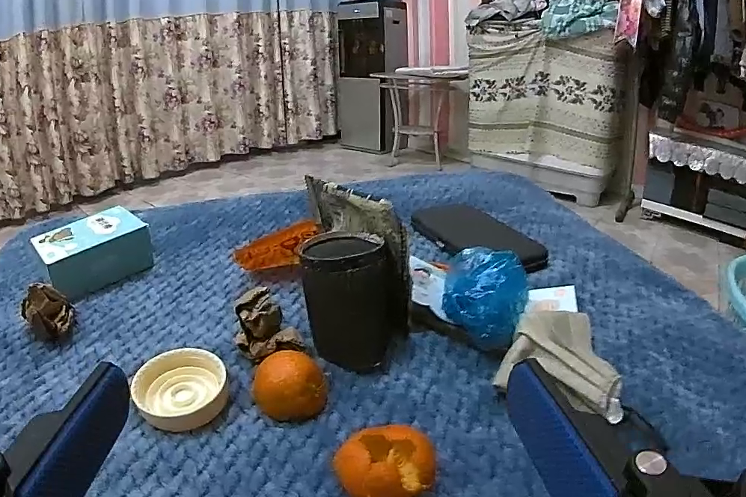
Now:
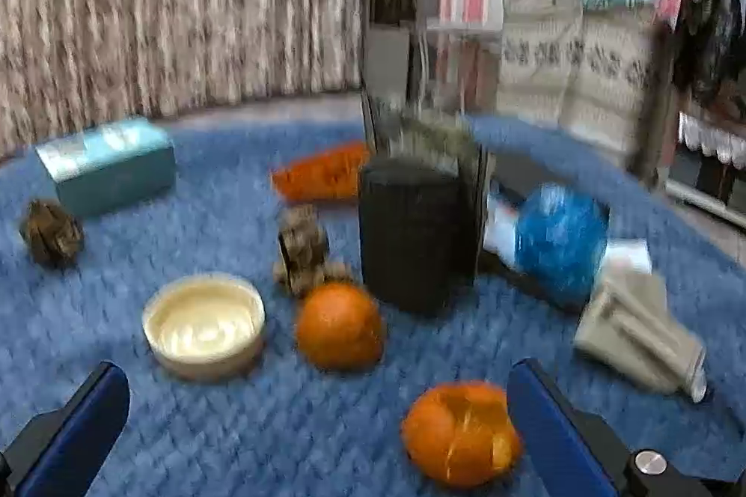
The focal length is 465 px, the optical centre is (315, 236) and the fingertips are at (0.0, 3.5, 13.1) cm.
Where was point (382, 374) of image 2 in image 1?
[325, 421]
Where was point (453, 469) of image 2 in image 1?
[372, 493]
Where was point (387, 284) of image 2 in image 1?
[330, 344]
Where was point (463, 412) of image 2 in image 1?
[387, 447]
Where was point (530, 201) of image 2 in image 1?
[456, 260]
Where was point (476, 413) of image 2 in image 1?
[398, 448]
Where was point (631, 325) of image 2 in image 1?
[548, 364]
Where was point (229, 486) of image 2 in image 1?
out of view
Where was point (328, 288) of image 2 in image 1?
[278, 352]
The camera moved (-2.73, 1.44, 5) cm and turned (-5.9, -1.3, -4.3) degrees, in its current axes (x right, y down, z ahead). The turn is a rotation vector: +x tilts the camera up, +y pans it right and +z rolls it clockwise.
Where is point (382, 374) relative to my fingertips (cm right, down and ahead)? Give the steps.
Match in image 1: (325, 421)
Lens distortion: small
With the camera's turn undone = (325, 421) rotated by (5.9, 1.3, 4.3) degrees = (323, 368)
Parallax in x = 323 − 382 = -59 px
Pixels from centre = 323 − 315 = 8 px
Depth = (focal length × move right − pixels from centre × move ahead) / parallax = (465 × (-2.73) − 8 × 5) / (-59) = (-1269.45 − 40) / (-59) = -1309.45 / (-59) = 22.2 cm
Right of the camera ≈ 3.4 cm
Down from the camera ≈ 6.8 cm
Offset = (right, down, depth) − fingertips = (3.4, 6.8, 22.2) − (0.0, 3.5, 13.1) = (3.4, 3.3, 9.1) cm
Between the fingers? no
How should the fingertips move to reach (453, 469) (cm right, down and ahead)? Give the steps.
Match in image 1: (372, 493)
Lens distortion: too large to triangulate
Depth ≈ 14.5 cm
Right of the camera ≈ 4.9 cm
Down from the camera ≈ 8.3 cm
Offset = (right, down, depth) − fingertips = (4.9, 8.3, 14.5) − (0.0, 3.5, 13.1) = (4.9, 4.8, 1.4) cm
Between the fingers? no
